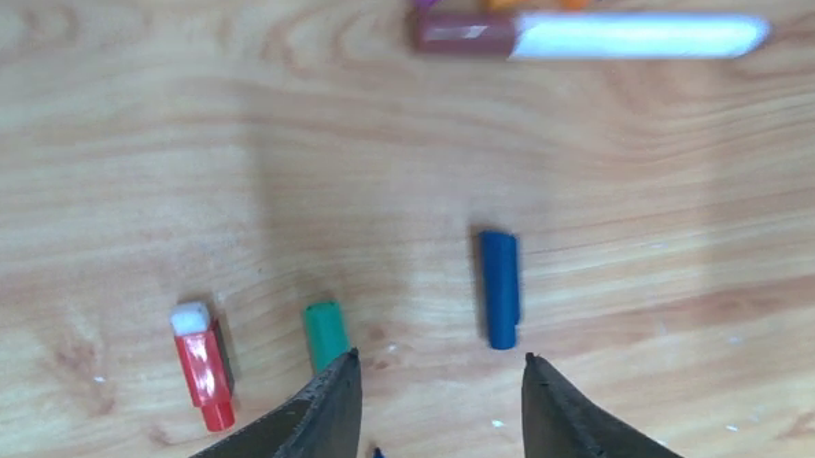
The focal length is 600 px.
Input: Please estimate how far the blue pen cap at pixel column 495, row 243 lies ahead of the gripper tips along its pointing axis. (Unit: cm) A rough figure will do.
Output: Close to 6 centimeters.
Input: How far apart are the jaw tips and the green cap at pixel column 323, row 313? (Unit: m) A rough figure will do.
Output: Around 0.06 meters to the green cap at pixel column 323, row 313.
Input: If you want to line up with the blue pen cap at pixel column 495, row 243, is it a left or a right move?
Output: I'm going with right.
